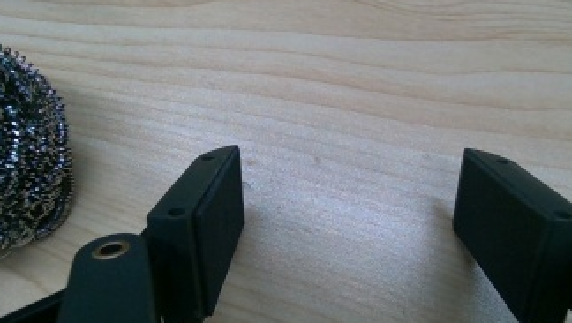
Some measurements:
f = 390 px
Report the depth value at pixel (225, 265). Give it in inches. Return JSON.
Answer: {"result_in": 3.2}
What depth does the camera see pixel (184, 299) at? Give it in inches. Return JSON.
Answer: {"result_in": 2.7}
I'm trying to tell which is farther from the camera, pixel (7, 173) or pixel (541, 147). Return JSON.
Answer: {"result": "pixel (541, 147)"}
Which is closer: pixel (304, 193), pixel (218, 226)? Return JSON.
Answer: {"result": "pixel (218, 226)"}
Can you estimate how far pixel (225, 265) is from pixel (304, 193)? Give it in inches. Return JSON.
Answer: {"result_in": 1.5}
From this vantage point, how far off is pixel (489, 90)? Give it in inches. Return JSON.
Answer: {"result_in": 4.9}
